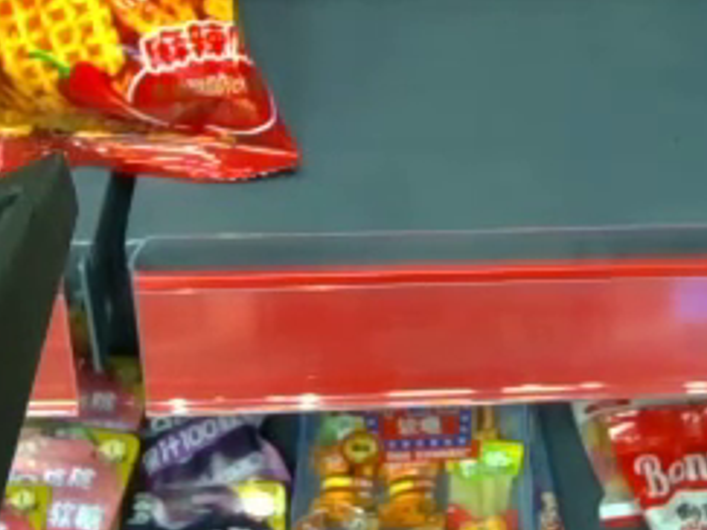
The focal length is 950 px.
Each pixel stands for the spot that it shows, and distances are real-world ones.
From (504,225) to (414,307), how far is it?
0.113 feet

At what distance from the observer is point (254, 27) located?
329 millimetres

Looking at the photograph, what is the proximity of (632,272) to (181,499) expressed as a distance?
0.454 meters

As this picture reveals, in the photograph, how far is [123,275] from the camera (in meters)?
0.264

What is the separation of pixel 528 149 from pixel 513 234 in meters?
0.040

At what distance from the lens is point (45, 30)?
0.243 metres

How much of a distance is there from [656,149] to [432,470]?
1.329 feet

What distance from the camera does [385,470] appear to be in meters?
0.649

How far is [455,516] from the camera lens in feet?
2.065

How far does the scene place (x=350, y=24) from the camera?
1.082ft

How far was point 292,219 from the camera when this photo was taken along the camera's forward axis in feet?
0.858

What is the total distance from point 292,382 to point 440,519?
15.59 inches

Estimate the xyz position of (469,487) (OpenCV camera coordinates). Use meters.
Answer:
(0.077, 0.148, 0.641)

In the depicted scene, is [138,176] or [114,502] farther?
[114,502]

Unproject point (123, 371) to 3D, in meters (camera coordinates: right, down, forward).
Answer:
(-0.064, 0.029, 0.267)

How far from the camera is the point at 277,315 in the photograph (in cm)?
25.3

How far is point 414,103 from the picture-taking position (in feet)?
0.980

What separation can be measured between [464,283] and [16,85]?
129 mm

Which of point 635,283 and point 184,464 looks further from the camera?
point 184,464

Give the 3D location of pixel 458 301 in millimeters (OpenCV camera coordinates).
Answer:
(28, 10, 253)

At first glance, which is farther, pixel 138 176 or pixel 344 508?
pixel 344 508
